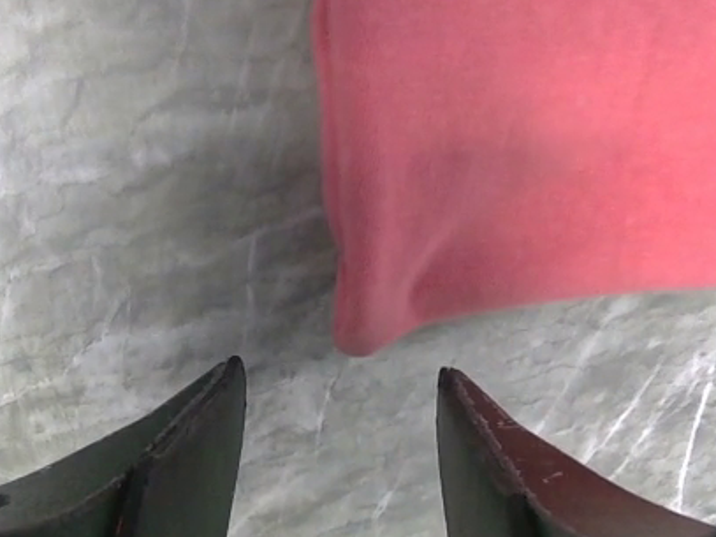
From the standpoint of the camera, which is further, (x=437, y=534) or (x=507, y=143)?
(x=437, y=534)

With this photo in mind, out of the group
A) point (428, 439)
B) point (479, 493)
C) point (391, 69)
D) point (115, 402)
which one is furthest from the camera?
point (428, 439)

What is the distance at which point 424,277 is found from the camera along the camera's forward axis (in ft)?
0.53

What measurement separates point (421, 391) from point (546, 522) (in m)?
0.12

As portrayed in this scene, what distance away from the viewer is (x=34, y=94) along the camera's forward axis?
122 millimetres

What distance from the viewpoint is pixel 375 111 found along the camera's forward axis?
0.447 ft

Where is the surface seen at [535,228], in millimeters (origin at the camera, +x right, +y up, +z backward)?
(42, 9, -163)

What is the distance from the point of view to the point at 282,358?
0.540 feet

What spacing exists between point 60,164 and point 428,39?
0.07m

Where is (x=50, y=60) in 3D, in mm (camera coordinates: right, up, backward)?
(-53, 36, -121)

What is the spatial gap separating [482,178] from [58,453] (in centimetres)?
11.5

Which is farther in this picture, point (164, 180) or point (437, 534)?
point (437, 534)

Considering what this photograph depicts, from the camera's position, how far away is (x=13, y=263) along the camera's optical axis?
135 millimetres

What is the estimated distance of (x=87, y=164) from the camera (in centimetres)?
13.1

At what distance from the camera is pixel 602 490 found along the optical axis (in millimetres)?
82

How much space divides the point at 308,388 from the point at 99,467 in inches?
3.42

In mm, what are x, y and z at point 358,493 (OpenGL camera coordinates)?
(0, -65, -194)

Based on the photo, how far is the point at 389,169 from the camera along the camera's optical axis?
5.60 inches

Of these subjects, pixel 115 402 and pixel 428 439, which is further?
pixel 428 439

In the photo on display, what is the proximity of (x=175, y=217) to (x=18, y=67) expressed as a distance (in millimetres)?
38

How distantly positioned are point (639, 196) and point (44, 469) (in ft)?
0.46

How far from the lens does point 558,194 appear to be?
0.523ft

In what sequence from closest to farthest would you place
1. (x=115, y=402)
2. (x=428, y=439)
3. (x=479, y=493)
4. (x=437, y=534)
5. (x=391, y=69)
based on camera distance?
(x=479, y=493) → (x=391, y=69) → (x=115, y=402) → (x=428, y=439) → (x=437, y=534)
